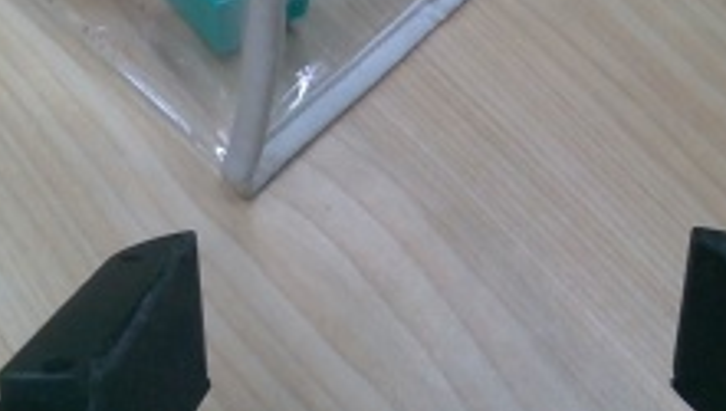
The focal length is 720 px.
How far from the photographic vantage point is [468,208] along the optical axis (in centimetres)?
19.9

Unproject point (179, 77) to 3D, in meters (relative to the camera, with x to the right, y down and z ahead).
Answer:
(-0.052, -0.036, 0.205)

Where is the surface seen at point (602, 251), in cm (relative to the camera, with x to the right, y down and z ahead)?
(6.8, 1.3, 20.0)

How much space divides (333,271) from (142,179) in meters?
0.06

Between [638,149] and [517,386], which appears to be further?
[638,149]

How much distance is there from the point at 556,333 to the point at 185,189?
0.341 feet

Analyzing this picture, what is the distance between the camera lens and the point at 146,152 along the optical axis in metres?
0.19

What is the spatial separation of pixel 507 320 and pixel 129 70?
12.5 cm

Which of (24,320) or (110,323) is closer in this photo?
(110,323)

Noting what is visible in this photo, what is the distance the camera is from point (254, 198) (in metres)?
0.19

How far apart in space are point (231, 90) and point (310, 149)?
1.14 inches

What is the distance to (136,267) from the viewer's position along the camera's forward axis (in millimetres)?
88

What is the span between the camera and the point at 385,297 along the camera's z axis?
7.19 inches

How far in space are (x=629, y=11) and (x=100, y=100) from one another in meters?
0.18

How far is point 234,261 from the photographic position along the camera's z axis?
0.592ft

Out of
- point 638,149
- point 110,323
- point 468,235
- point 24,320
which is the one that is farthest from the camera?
point 638,149

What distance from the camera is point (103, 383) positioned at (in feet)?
0.22

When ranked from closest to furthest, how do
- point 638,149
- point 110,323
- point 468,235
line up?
point 110,323 < point 468,235 < point 638,149

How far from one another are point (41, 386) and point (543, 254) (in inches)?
6.05

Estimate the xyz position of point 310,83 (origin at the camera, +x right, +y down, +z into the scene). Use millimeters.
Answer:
(-15, -35, 211)

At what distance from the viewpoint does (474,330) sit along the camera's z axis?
182mm

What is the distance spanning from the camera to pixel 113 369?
0.07 metres

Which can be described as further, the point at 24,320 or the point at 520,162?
the point at 520,162
